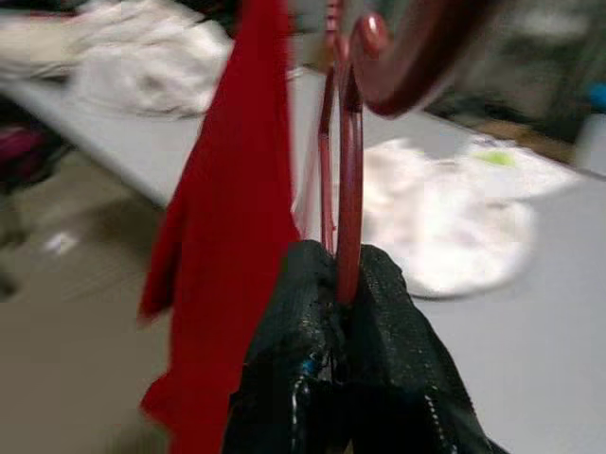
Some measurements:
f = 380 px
| nearer the camera, the spot at pixel (403, 306) or the spot at pixel (122, 158) | spot at pixel (403, 306) |
| camera-to-spot at pixel (379, 150) distance (millimeters) | 583 |
| shallower of the spot at pixel (454, 309) and the spot at pixel (387, 321) | spot at pixel (387, 321) |
| the spot at pixel (526, 277) depth value (millimeters) | 419 |
| distance from camera to the spot at pixel (404, 211) (millimeters) | 427 |
| Euclidean the spot at pixel (526, 277)–the spot at pixel (387, 321) (millimeters) | 426 |
| spatial distance the spot at pixel (403, 306) to the spot at pixel (454, 309) (millimeters) | 326 |
| true distance the spot at pixel (122, 158) to the spot at pixel (379, 150) (millimeters) | 365 |
